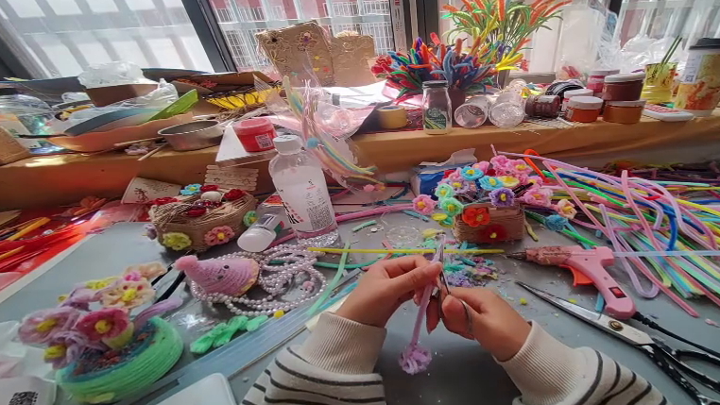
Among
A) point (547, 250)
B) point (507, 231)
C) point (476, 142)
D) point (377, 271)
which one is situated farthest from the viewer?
point (476, 142)

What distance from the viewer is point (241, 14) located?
0.968 metres

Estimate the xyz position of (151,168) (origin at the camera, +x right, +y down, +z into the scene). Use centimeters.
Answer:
(-38.3, -9.3, 64.4)

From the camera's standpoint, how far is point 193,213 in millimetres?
486

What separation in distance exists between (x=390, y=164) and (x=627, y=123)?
1.562 ft

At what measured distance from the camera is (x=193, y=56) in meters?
1.051

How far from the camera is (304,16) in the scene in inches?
37.32

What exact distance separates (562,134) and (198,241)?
638mm

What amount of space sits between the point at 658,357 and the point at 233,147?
2.134 feet

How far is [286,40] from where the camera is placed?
975mm

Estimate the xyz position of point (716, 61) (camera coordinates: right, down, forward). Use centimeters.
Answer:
(63.2, -32.6, 37.7)

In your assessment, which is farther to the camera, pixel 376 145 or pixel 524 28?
pixel 524 28

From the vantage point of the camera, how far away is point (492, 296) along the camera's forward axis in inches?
10.39

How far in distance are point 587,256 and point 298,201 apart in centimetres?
37.5

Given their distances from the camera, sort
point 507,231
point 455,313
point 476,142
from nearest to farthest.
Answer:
point 455,313 < point 507,231 < point 476,142

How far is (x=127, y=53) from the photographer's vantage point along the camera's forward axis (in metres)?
1.090

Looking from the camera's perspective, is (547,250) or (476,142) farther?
(476,142)

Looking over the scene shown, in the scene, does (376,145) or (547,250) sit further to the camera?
(376,145)

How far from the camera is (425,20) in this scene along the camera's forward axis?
0.844 m

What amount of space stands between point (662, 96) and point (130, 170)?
45.51 inches

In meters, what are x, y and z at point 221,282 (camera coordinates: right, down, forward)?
(-0.149, 0.114, 0.399)

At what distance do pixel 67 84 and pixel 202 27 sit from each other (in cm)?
43.4

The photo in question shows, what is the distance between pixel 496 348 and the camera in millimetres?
231
